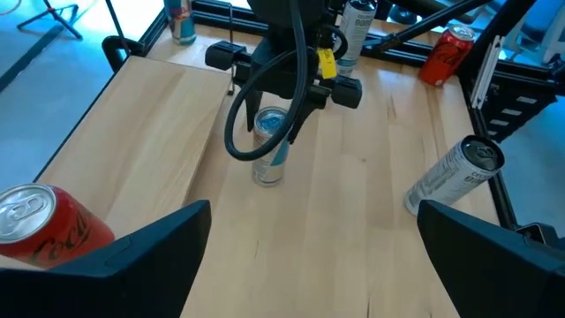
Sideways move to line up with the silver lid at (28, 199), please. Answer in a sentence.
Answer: Centering the tool tip on the silver lid at (28, 199) calls for a sideways translation of 23.0 cm left.
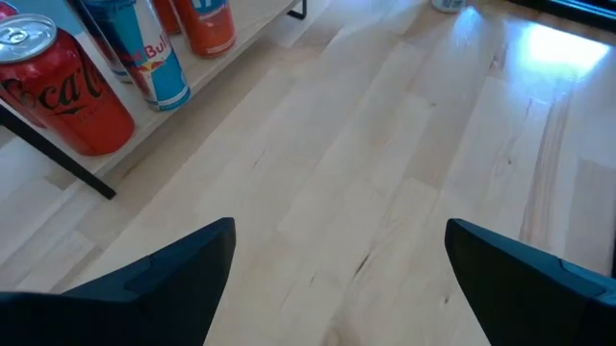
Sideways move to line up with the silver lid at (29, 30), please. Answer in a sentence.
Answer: Centering the tool tip on the silver lid at (29, 30) calls for a sideways translation of 22.6 cm left.
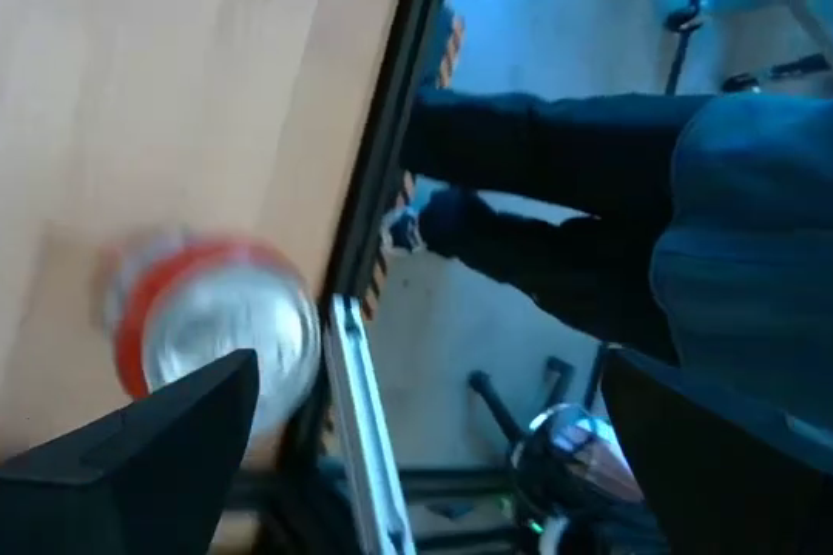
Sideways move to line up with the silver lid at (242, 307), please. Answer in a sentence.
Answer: Centering the tool tip on the silver lid at (242, 307) calls for a sideways translation of 5.2 cm left.
